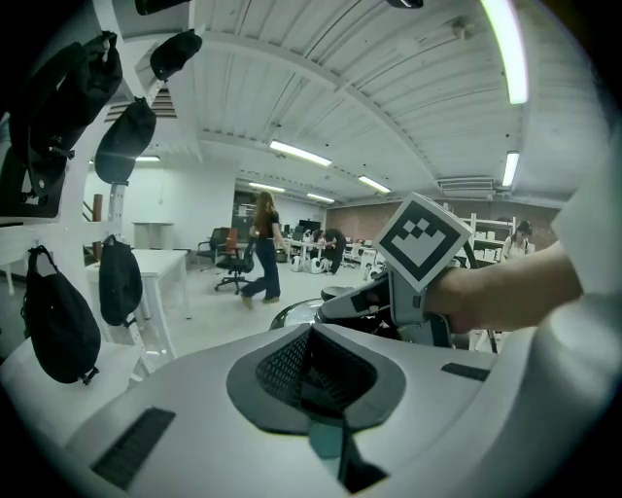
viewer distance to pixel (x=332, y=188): 5.0 m
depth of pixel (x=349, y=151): 2.8 m
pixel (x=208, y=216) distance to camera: 3.4 m
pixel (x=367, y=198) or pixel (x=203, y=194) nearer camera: Pixel (x=203, y=194)
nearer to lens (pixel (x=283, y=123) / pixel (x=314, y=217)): Pixel (x=283, y=123)
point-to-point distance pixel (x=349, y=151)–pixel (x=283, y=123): 1.5 m
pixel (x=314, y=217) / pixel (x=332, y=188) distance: 1.3 m
